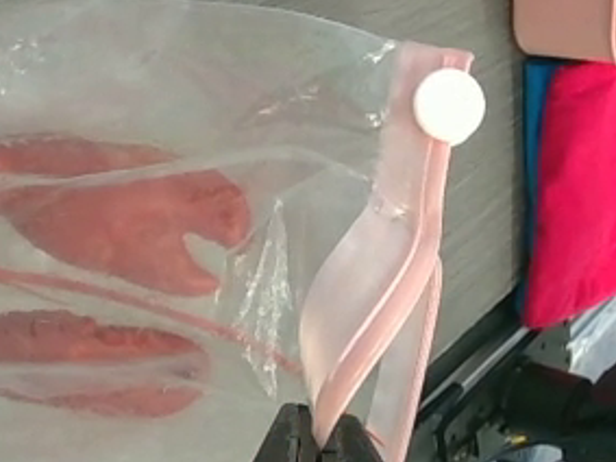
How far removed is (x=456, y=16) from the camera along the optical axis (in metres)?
0.58

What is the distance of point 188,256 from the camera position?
0.35m

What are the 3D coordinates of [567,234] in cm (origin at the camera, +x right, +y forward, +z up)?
(20.7, 67.9, -0.3)

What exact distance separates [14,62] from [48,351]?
4.62 inches

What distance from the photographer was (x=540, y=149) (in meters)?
0.66

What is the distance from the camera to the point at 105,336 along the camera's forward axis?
341 millimetres

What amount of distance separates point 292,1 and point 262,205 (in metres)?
0.16

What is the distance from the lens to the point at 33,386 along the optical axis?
33.9 cm

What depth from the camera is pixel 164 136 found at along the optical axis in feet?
1.23

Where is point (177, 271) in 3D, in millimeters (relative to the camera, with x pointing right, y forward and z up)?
(-52, 345, -17)

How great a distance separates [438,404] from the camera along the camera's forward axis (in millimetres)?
636

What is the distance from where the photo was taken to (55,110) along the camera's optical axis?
363mm

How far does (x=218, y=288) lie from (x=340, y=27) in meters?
0.20

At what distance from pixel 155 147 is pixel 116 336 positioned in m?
0.08

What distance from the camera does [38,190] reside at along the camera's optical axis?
1.149 ft

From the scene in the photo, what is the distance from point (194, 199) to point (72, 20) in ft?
0.31

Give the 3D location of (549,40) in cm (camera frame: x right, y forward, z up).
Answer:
(17.0, 60.8, 13.3)
